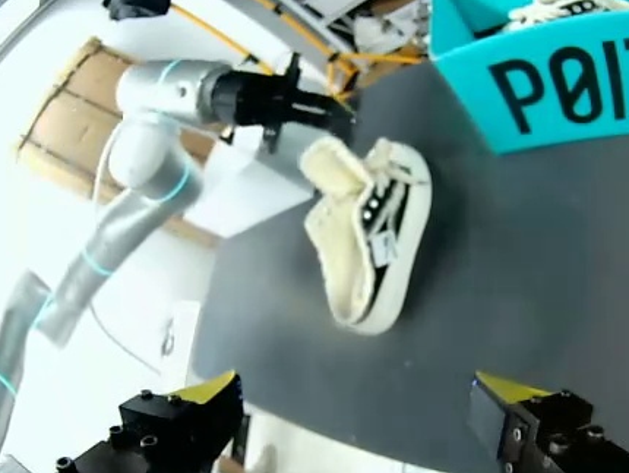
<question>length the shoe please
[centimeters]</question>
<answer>22.1 centimeters</answer>
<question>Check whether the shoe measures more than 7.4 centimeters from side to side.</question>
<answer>yes</answer>
